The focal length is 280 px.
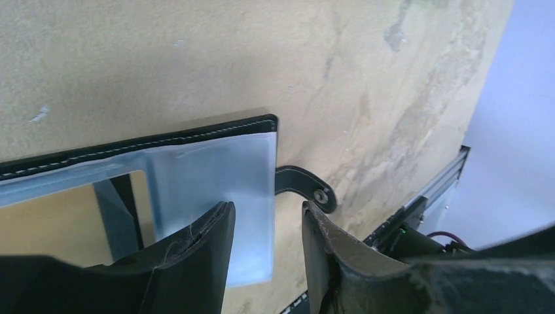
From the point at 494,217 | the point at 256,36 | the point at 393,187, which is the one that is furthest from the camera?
the point at 494,217

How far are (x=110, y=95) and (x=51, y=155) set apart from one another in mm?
29

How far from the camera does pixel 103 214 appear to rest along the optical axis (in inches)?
4.54

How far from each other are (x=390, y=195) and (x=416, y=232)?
0.082m

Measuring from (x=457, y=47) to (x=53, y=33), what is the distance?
1.258ft

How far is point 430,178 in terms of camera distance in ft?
1.587

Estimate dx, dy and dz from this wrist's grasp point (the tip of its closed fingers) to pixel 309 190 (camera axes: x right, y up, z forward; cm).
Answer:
(2.6, 0.4, 3.8)

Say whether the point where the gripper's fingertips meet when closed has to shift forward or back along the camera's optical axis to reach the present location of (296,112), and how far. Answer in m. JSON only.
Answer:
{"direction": "forward", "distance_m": 0.032}

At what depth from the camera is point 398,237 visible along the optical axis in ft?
1.320

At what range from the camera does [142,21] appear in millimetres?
103

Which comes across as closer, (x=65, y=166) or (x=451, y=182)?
(x=65, y=166)

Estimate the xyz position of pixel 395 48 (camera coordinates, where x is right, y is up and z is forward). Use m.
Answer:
(0.095, 0.093, 0.234)

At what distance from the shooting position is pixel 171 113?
0.124m

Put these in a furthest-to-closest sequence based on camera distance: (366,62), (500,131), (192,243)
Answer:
(500,131), (366,62), (192,243)

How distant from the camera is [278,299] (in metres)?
0.266

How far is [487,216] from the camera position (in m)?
0.586

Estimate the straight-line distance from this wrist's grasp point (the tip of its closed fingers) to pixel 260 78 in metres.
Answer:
0.069

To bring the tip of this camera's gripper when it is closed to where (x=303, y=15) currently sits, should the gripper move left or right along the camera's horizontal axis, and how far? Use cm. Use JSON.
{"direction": "right", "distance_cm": 2.0}

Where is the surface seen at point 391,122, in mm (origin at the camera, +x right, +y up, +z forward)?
(110, 38, 283)

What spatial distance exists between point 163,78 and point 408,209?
42.5 centimetres

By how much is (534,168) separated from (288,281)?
0.508 meters

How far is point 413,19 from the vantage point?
0.237 metres

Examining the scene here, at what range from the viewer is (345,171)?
0.257 m

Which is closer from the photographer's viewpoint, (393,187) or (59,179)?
(59,179)

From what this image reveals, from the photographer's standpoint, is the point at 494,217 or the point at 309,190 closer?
the point at 309,190

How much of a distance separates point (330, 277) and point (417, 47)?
26.1 centimetres

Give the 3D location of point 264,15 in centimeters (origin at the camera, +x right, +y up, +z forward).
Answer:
(-0.8, 7.1, 13.7)
